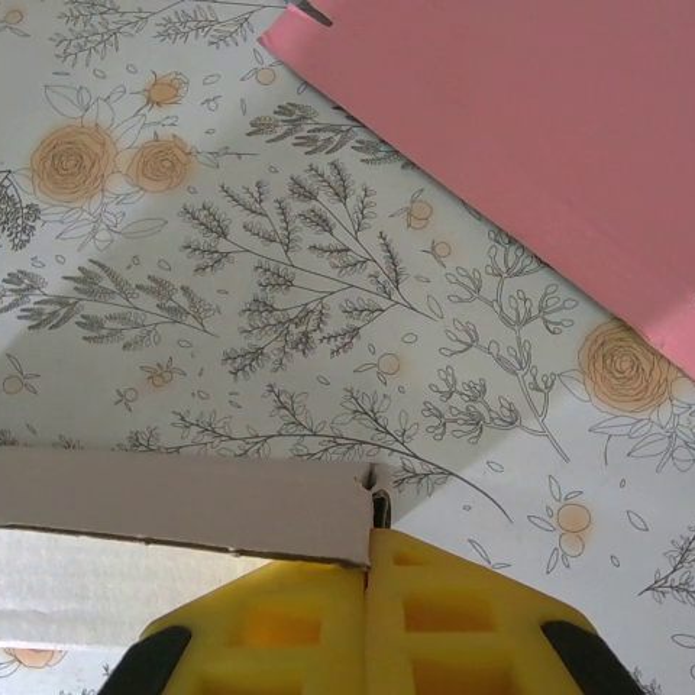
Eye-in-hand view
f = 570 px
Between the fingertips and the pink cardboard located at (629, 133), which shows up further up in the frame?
The pink cardboard located at (629, 133) is further up in the frame.
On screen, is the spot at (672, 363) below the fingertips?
Nope.
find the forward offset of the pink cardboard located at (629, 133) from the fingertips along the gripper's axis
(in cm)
17.5 cm or so.
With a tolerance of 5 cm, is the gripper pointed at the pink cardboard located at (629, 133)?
nope
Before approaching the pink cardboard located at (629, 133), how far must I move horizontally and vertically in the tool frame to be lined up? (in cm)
Move the gripper 11.2 cm to the right and 5.4 cm up.
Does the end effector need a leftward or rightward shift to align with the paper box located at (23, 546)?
Hmm, left.
